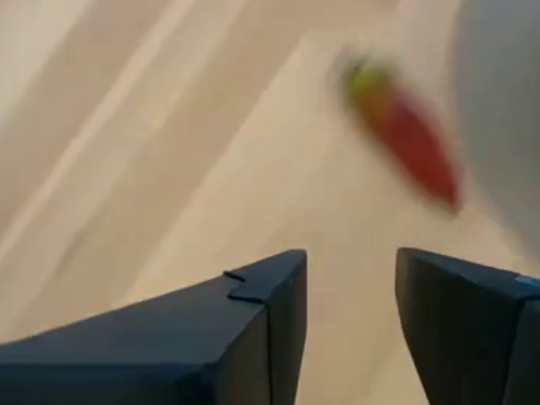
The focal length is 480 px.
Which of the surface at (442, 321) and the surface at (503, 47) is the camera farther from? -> Between the surface at (442, 321) and the surface at (503, 47), the more distant from the lens is the surface at (503, 47).
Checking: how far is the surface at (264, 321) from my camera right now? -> The surface at (264, 321) sits 6.4 cm from the camera.
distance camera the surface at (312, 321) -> The range from the camera to the surface at (312, 321) is 35.7 cm.
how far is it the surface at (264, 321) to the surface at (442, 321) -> Straight-line distance, the surface at (264, 321) to the surface at (442, 321): 3.0 cm.
